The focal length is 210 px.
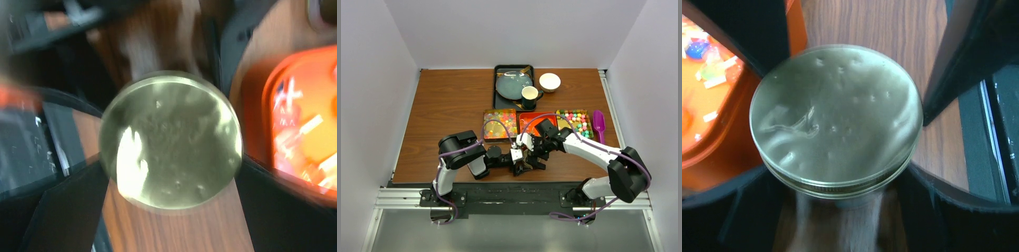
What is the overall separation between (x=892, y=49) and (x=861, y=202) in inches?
6.25

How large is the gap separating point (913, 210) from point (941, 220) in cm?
3.3

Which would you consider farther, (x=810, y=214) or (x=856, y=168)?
(x=810, y=214)

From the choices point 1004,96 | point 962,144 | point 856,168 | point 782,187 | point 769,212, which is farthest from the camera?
point 1004,96

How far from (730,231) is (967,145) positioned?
0.17m

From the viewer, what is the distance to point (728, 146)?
0.364 feet

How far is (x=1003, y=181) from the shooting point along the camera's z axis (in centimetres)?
15.1

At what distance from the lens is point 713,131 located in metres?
0.10

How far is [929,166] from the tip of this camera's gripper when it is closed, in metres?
0.07

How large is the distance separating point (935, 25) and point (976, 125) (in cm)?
13.5

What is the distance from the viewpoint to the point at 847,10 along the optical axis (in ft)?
0.82

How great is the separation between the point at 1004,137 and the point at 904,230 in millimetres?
115

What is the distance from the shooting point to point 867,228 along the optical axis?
13.0 centimetres

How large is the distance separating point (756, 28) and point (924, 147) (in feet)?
0.45

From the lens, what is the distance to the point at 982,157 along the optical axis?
161 millimetres

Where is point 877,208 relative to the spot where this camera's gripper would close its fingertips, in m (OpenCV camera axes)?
(0.024, 0.030, -0.012)

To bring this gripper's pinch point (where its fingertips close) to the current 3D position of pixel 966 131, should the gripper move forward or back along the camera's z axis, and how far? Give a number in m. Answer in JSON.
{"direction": "forward", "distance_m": 0.028}

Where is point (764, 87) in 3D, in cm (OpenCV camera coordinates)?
(-4.5, -2.0, 10.3)

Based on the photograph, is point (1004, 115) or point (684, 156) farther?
point (1004, 115)

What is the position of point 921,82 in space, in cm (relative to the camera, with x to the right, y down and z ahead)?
(6.4, -4.3, 19.4)

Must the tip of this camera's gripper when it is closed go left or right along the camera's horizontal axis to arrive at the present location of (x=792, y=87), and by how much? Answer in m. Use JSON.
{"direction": "left", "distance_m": 0.022}

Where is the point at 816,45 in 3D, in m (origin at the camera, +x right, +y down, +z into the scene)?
(-0.039, -0.089, 0.218)

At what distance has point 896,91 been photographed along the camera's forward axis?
0.10 metres

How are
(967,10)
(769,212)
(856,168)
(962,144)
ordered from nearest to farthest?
(967,10), (856,168), (769,212), (962,144)

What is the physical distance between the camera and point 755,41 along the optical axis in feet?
0.33

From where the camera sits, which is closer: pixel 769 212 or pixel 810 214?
pixel 769 212

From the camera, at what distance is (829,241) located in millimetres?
126
